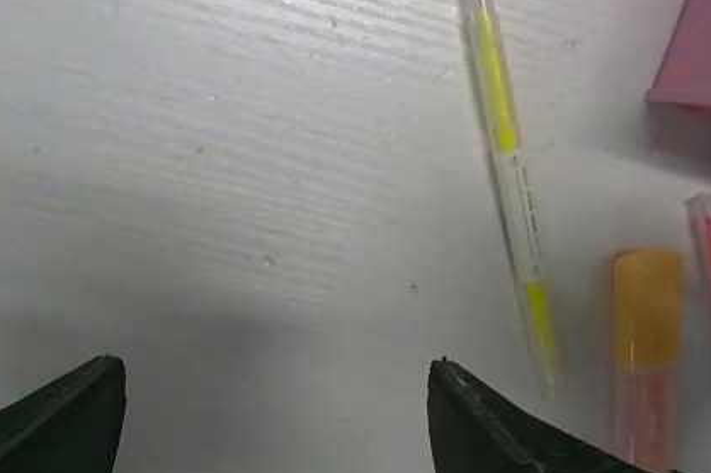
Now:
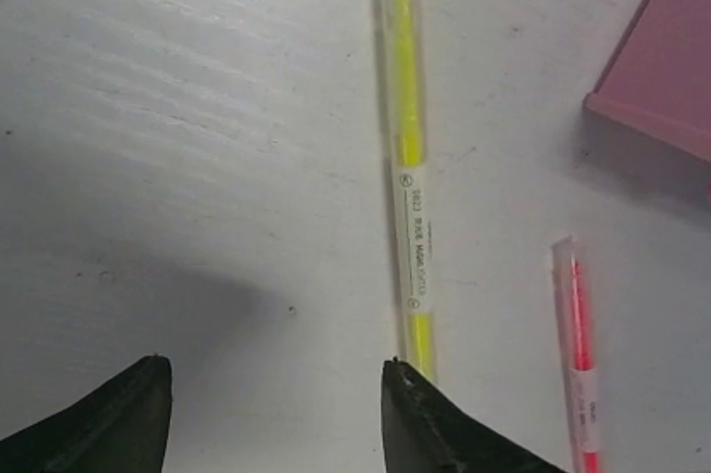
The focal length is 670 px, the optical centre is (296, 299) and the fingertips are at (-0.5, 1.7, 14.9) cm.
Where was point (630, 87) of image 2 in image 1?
[683, 75]
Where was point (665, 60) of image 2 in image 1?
[705, 47]
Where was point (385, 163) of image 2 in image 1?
[486, 153]
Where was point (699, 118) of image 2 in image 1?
out of view
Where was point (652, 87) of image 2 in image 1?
[697, 70]
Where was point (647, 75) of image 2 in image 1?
[692, 62]
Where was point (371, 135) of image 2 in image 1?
[471, 132]
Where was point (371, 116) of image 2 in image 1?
[470, 117]
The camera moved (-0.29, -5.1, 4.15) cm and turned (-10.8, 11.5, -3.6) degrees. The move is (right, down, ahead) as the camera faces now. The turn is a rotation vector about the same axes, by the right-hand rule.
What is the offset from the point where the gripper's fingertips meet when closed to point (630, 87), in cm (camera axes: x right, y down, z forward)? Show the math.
Same point in image 1: (683, 75)
Lens distortion: small
Without the rotation = (683, 75) rotated by (10.8, -11.5, 3.6) degrees = (559, -26)
Shift in y = -26 - 87 = -113 px
Pixels from centre = -26 - 299 = -325 px
Depth = (focal length · move down - pixels from centre · move ahead) / shift = (670 · (-5.1) - (-325) · 4.15) / (-113) = (-3417 - (-1348.75)) / (-113) = -2068.25 / (-113) = 18.3 cm
Right of the camera = (x - centre x) · depth / focal length = (630 - 296) · 18.3 / 670 = 9.1 cm
Down from the camera = (y - centre y) · depth / focal length = (87 - 299) · 18.3 / 670 = -5.8 cm
From the fingertips = (right, down, depth) - fingertips = (9.1, -5.8, 18.3) - (-0.5, 1.7, 14.9) = (9.6, -7.5, 3.4) cm
Would closing now pinch that exact spot? no
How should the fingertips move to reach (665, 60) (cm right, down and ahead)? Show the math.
Same point in image 1: (705, 47)
Lens distortion: small
Without the rotation = (705, 47) rotated by (10.8, -11.5, 3.6) degrees = (582, -52)
Shift in y = -52 - 60 = -112 px
Pixels from centre = -52 - 299 = -351 px
Depth = (focal length · move down - pixels from centre · move ahead) / shift = (670 · (-5.1) - (-351) · 4.15) / (-112) = (-3417 - (-1456.65)) / (-112) = -1960.35 / (-112) = 17.5 cm
Right of the camera ≈ 9.8 cm
Down from the camera ≈ -6.3 cm
From the fingertips = (right, down, depth) - fingertips = (9.8, -6.3, 17.5) - (-0.5, 1.7, 14.9) = (10.3, -8.0, 2.6) cm
Would closing now pinch that exact spot? no
